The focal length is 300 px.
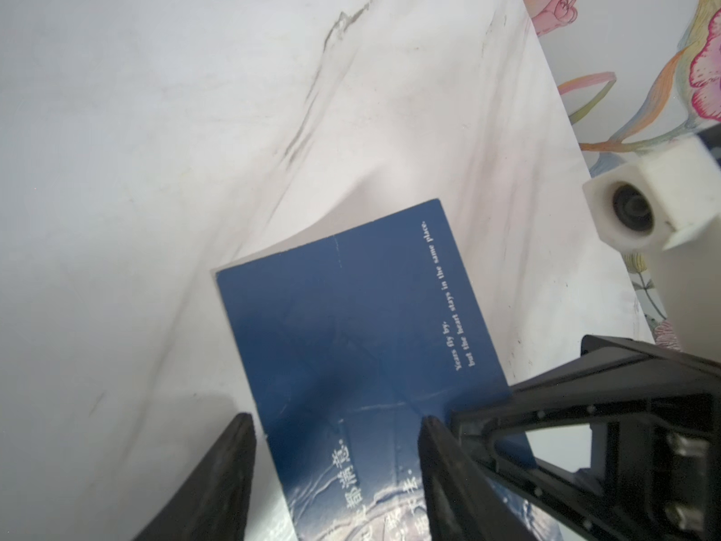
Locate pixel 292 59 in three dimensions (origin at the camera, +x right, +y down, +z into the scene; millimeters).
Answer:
(-31, -88, 132)

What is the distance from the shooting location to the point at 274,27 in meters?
0.13

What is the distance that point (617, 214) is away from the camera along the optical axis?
0.12 metres

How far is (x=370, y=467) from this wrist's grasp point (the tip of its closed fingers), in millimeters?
25

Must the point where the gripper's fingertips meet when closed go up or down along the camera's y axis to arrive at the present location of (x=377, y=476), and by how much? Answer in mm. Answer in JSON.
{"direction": "down", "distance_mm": 21}

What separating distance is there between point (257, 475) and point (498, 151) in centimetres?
24.5

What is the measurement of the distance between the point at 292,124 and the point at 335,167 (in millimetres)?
25

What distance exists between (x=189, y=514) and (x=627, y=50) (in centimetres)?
52.3

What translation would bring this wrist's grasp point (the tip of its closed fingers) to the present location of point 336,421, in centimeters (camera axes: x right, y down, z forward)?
(-0.4, 0.2, 1.4)

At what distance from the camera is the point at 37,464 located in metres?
0.07

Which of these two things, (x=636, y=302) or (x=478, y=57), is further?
(x=636, y=302)

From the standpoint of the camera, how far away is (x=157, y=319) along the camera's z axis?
0.09 meters

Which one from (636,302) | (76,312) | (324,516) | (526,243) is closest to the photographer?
(76,312)

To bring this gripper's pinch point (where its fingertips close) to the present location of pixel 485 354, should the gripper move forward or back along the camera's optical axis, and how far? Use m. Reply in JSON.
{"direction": "forward", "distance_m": 0.024}

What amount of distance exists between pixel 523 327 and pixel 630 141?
1.091 ft

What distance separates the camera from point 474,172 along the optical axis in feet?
0.69

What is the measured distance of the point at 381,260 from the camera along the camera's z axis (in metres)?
0.12

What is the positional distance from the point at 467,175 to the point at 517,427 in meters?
0.14

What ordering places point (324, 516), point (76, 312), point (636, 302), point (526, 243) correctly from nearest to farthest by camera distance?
point (76, 312), point (324, 516), point (526, 243), point (636, 302)

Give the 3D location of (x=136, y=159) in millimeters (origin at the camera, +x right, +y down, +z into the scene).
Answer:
(-70, -32, 90)

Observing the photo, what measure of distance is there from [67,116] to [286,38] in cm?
9.1

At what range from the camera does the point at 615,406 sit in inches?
4.30

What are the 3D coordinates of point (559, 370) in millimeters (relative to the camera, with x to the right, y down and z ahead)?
(82, 39, 132)

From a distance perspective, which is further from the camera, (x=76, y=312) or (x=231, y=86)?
(x=231, y=86)

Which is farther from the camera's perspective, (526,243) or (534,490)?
(526,243)

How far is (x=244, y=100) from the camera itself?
0.12 m

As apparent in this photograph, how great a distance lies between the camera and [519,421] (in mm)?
114
